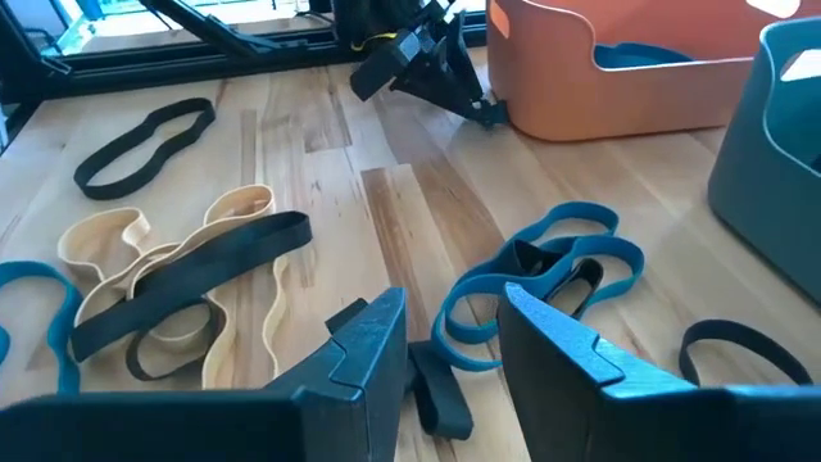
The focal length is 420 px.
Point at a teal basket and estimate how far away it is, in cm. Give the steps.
Location: (765, 179)
Edge pixels: (764, 28), (764, 257)
Size in pixels = 257 - 28 = 229 px
True size ≈ 14.6 cm
Depth = focal length · true size / size in pixels = 420 · 14.6 / 229 = 26.8 cm
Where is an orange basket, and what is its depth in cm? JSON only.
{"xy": [577, 100], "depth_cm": 34.0}
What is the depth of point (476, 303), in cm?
26.0
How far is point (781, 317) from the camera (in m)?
0.25
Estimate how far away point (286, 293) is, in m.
0.27
